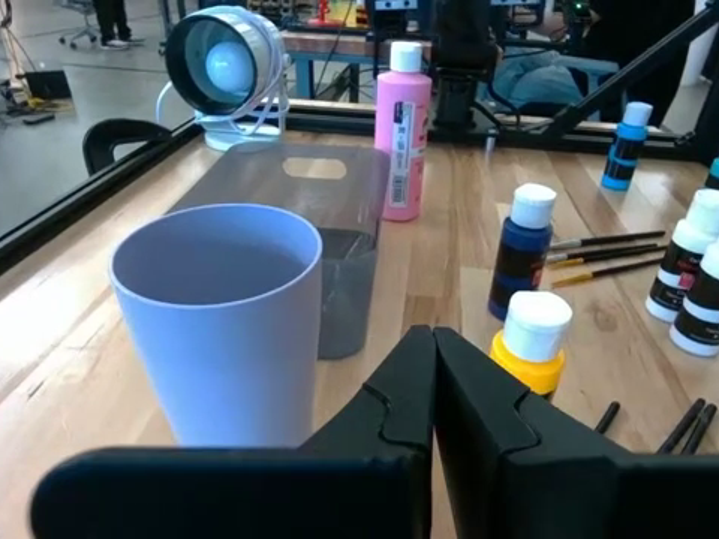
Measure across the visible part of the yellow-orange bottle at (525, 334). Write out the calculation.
Real span ≈ 2.7 cm
Opposite edges: (505, 326), (561, 350)
Apparent span = √((561 - 505)² + (350 - 326)²) = 61 px
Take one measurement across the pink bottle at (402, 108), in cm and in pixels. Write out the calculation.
Real span ≈ 16.5 cm
Opposite edges: (399, 220), (405, 42)
Apparent span = √((405 - 399)² + (220 - 42)²) = 178 px
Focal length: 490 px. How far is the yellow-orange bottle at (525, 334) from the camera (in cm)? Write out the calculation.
Distance from the camera = focal length × real span / apparent span = 490 × 2.7 / 61 = 21.7 cm
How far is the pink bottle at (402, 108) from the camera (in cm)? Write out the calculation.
Distance from the camera = focal length × real span / apparent span = 490 × 16.5 / 178 = 45.4 cm
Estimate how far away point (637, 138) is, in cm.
56.7
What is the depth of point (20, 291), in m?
0.365
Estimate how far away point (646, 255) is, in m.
0.462
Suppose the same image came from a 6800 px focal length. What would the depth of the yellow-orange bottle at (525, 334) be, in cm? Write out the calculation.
Distance from the camera = focal length × real span / apparent span = 6800 × 2.7 / 61 = 301.0 cm
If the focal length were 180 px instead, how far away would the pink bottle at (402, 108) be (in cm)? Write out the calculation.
Distance from the camera = focal length × real span / apparent span = 180 × 16.5 / 178 = 16.7 cm
